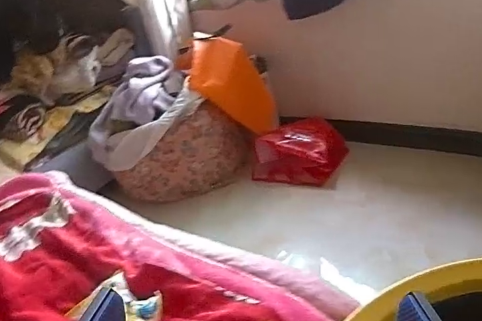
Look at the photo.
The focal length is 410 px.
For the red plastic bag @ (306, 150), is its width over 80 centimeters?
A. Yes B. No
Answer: B.
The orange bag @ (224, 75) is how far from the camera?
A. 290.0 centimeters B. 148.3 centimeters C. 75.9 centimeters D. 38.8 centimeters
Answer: B.
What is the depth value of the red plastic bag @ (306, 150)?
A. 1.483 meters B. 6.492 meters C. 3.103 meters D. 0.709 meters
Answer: A.
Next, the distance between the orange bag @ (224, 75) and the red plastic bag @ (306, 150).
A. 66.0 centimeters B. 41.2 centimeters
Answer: B.
